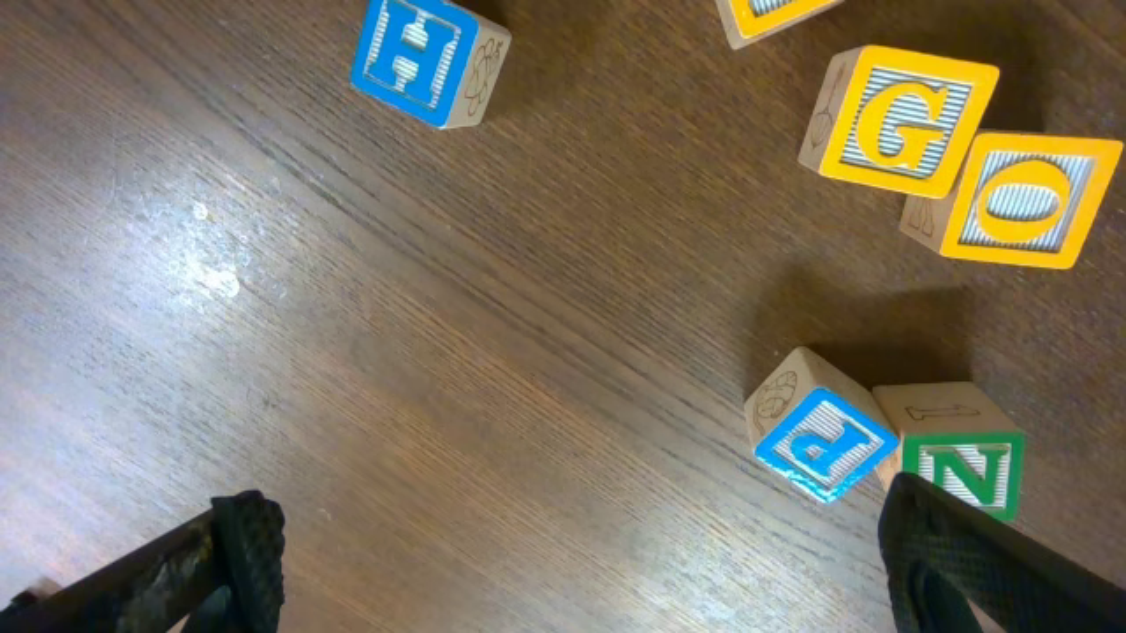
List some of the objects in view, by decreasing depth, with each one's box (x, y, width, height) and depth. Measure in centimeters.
1. wooden alphabet block: [744, 348, 155, 155]; 16.6 cm
2. wooden alphabet block: [873, 383, 153, 137]; 16.0 cm
3. wooden alphabet block: [352, 0, 158, 128]; 15.4 cm
4. wooden alphabet block: [901, 132, 221, 137]; 13.5 cm
5. wooden alphabet block: [799, 46, 200, 153]; 13.4 cm

